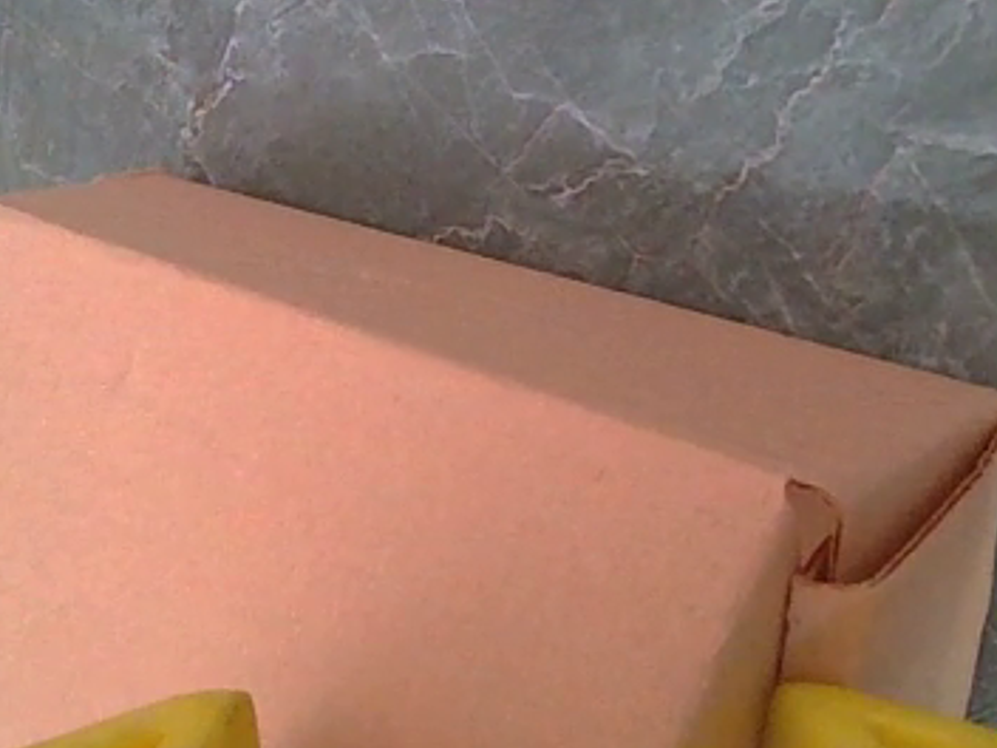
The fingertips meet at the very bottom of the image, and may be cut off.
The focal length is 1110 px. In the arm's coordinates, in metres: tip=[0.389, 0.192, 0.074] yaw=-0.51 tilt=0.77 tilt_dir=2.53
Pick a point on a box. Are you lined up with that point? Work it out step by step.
Box: pixel (383, 497)
Going straight down, the gripper lands at: (511, 733)
Offset right in the picture ≈ -0.020 m
Offset up in the picture ≈ 0.014 m
Picture right, in the arm's axes = (cos(yaw), sin(yaw)) = (cos(-0.51), sin(-0.51)) = (0.873, -0.488)
Picture up, in the arm's axes = (-sin(yaw), cos(yaw)) = (0.488, 0.873)
Move = offset right × picture right + offset up × picture up = -0.020 × (0.873, -0.488) + 0.014 × (0.488, 0.873) = (-0.011, 0.022) m
Goal = tip + move = (0.389, 0.192) + (-0.011, 0.022) = (0.378, 0.214) m
Distance to move = √((-0.011)² + 0.022²) = 0.025 m
Lined up (within 0.02 m)? 0.025 ≥ 0.02, so no
